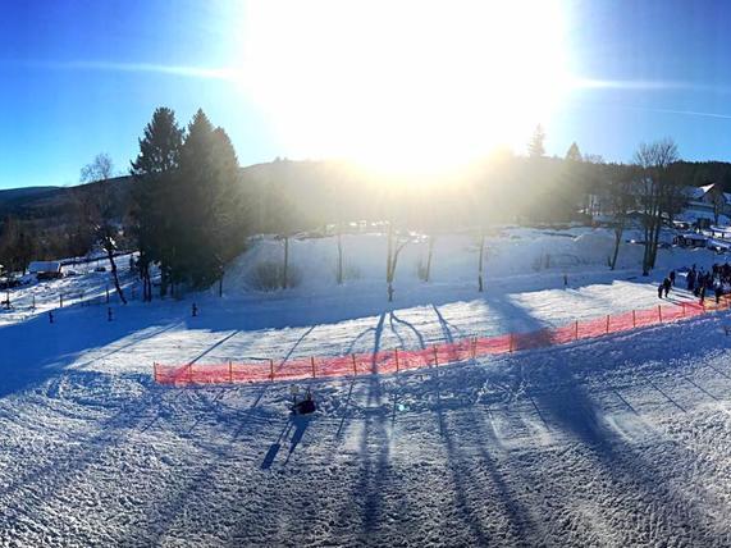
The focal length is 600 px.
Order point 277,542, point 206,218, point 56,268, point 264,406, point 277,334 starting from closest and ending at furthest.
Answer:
point 277,542 < point 264,406 < point 277,334 < point 206,218 < point 56,268

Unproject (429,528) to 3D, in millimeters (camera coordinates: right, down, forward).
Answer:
(1399, 5436, 12702)

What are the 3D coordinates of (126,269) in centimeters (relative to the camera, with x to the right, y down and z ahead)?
(-2646, -50, 7167)

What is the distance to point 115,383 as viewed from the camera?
930 inches

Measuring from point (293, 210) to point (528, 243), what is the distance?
951 inches

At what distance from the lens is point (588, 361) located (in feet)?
74.2

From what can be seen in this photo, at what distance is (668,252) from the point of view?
58142 mm

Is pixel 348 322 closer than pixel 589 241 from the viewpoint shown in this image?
Yes

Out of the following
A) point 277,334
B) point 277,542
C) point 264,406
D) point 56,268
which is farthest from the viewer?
point 56,268

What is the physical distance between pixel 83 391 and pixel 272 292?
80.2ft

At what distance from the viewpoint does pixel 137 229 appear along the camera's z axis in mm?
49132

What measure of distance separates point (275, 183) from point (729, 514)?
197ft

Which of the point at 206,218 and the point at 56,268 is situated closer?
the point at 206,218

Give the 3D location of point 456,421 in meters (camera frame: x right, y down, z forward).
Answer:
(2.84, 4.56, 18.20)

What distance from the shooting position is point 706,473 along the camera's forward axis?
45.6 feet

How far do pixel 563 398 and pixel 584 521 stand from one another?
24.2 ft

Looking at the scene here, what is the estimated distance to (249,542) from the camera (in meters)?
12.8

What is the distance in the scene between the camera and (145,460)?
55.3 ft

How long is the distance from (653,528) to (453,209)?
58990mm

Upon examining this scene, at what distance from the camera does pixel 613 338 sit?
82.1 ft

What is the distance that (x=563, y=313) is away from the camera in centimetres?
3268

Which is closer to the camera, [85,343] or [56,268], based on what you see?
[85,343]

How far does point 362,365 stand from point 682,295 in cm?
2420
